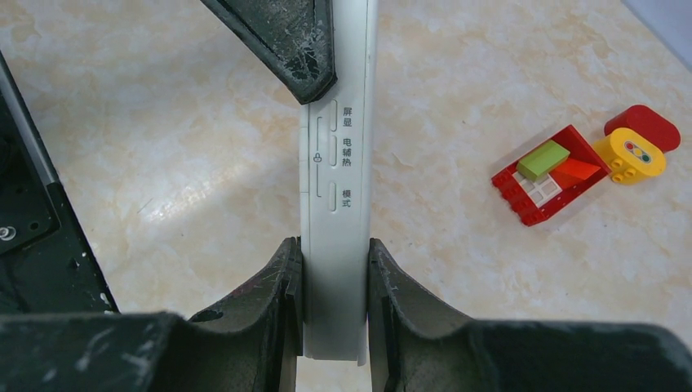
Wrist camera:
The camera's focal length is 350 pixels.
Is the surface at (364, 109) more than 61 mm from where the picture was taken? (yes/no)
Yes
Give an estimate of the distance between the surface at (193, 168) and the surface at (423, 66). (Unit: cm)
28.3 cm
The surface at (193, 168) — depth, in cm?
36.1 cm
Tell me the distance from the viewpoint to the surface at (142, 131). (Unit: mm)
369 mm
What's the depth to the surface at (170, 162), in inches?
14.2 in
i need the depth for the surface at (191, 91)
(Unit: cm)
38.6 cm
